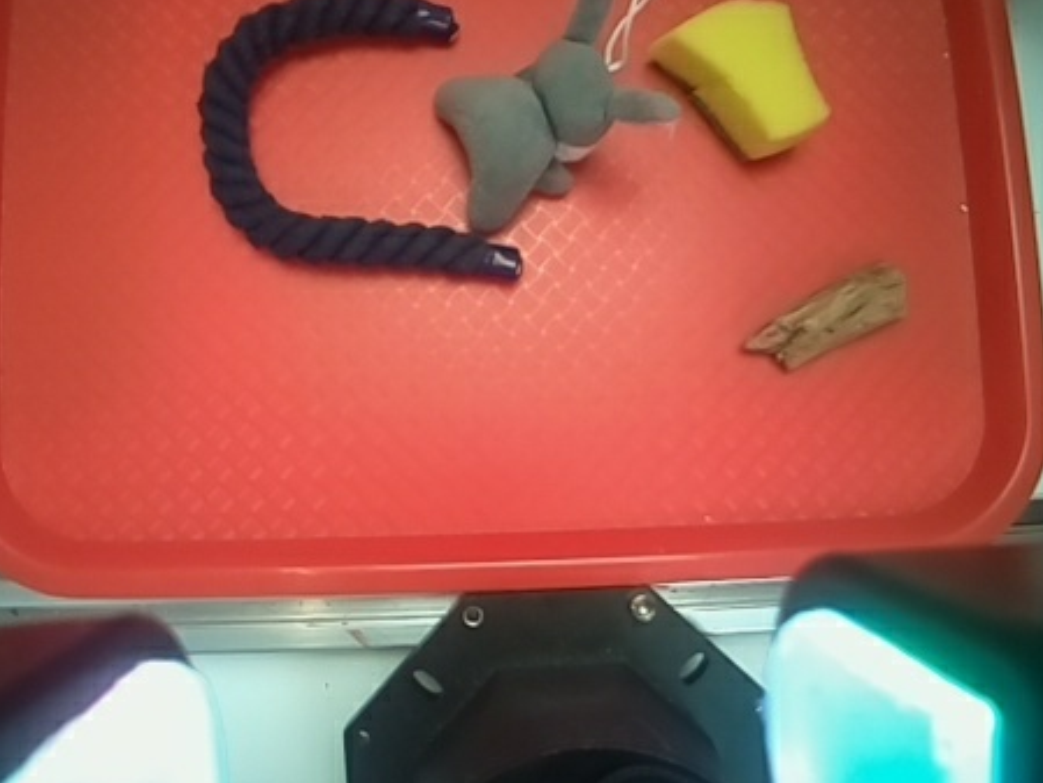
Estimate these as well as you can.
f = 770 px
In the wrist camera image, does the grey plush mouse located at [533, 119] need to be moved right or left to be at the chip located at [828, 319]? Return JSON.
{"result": "right"}
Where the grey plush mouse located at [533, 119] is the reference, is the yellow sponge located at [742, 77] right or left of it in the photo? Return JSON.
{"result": "right"}
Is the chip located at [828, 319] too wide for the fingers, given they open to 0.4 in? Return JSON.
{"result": true}
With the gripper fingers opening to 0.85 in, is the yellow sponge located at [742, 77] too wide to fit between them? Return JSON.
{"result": true}
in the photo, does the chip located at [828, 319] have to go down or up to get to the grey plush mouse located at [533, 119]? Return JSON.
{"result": "up"}
